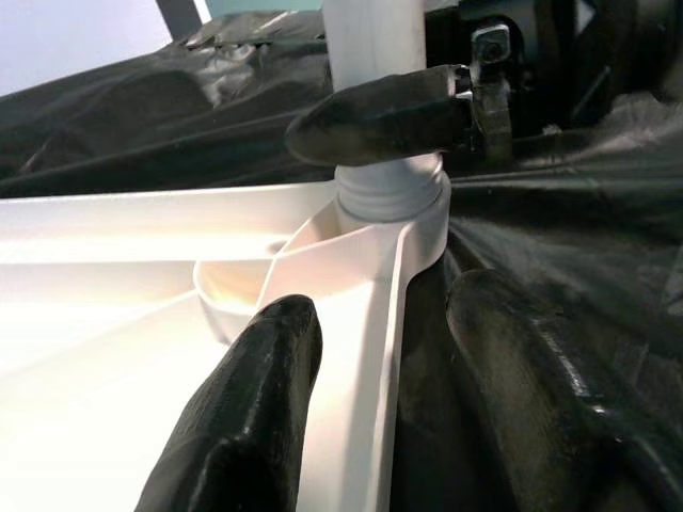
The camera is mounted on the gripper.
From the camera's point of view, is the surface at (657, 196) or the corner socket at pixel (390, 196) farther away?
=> the surface at (657, 196)
